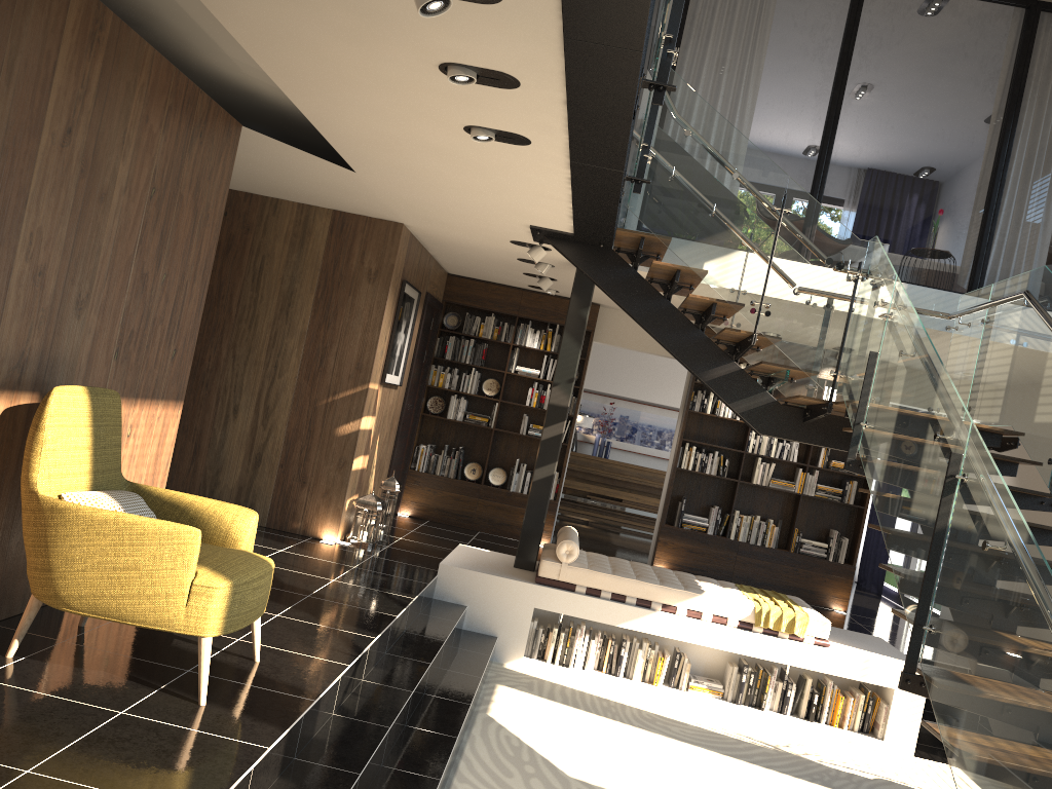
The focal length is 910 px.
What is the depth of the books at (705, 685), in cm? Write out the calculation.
Edge pixels: (689, 681), (723, 690)
Real size ~ 27.9 cm
Size in the image = sqrt((723 - 689)**2 + (690 - 681)**2) = 35 px
Distance from the camera = focal length * real size / size in the image = 910 * 27.9 / 35 = 725.4 cm
